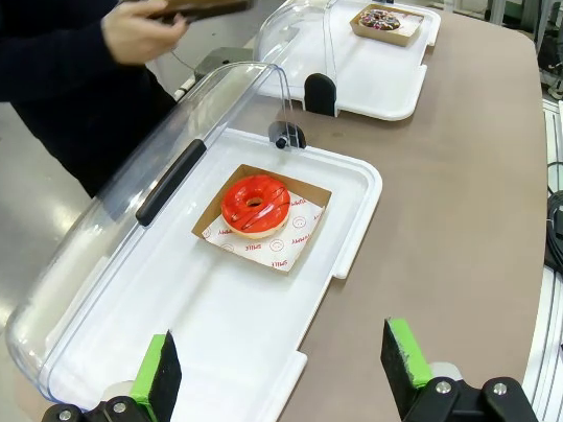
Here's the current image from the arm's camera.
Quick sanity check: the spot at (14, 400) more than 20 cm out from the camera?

yes

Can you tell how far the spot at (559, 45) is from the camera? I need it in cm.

Estimated at 189.7 cm.

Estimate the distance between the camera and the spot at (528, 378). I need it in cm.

Around 46.6 cm.

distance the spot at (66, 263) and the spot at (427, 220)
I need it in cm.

They're about 43.7 cm apart.

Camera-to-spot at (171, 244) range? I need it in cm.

Looks like 50.4 cm.

